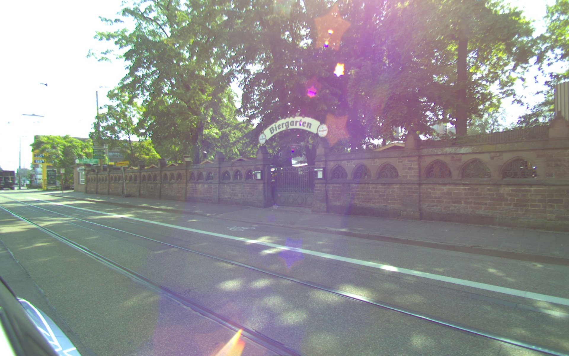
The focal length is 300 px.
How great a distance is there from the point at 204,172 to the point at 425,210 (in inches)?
481

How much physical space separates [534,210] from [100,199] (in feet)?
91.9

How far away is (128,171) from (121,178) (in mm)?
1370

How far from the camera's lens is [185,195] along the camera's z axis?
18710mm

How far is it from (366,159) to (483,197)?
3.66 meters

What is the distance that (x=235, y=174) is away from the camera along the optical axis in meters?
15.7

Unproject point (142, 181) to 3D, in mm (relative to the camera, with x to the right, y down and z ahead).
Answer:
(-10977, 321, 23508)

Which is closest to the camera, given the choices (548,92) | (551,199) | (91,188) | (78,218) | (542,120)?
(551,199)

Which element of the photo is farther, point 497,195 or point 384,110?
point 384,110

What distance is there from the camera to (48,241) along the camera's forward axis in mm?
7363

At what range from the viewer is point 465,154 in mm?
8511

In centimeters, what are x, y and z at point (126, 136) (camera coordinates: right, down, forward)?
(-1705, -441, 3273)

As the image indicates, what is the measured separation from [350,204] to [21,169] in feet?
263

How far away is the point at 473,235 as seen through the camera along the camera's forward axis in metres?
7.10

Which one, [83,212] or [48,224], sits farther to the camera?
[83,212]

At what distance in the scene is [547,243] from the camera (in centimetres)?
612

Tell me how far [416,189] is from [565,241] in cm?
367

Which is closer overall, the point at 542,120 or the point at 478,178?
the point at 478,178

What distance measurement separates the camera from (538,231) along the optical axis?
7.10 metres

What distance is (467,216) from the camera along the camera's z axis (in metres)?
8.41

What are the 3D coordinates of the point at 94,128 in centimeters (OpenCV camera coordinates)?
(-1823, -462, 2897)

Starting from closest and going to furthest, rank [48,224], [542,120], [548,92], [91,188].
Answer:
[48,224] → [542,120] → [548,92] → [91,188]

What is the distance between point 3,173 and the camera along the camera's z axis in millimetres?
58732
